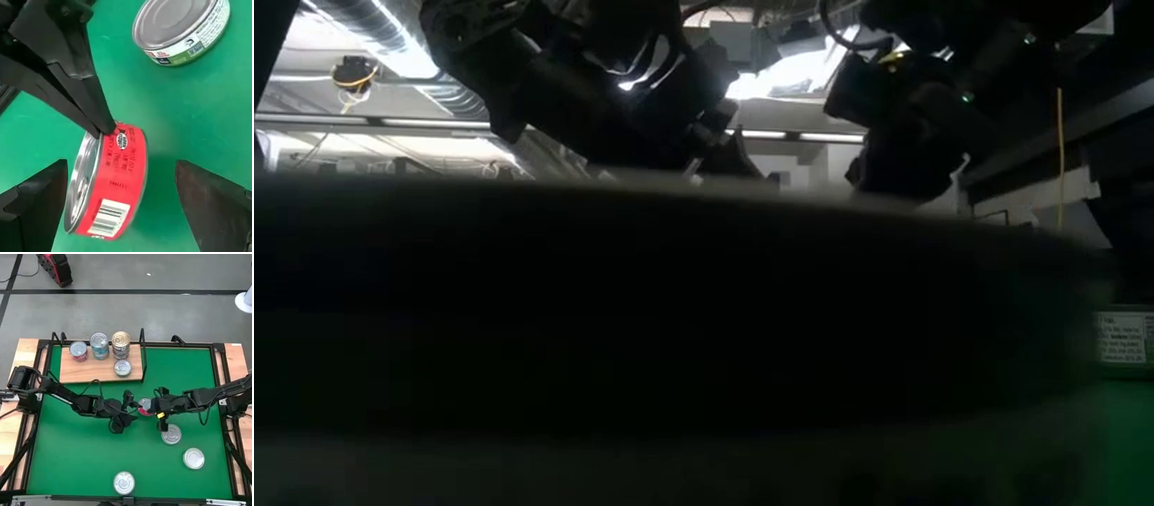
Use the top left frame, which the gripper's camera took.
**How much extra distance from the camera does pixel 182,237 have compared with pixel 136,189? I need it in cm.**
approx. 3.1 cm

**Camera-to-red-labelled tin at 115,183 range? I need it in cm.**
approx. 12.3 cm

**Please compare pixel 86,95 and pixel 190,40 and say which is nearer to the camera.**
pixel 86,95

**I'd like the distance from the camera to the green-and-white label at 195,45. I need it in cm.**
approx. 19.8 cm

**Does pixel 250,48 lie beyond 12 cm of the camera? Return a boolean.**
true

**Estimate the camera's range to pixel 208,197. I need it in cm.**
approx. 8.1 cm

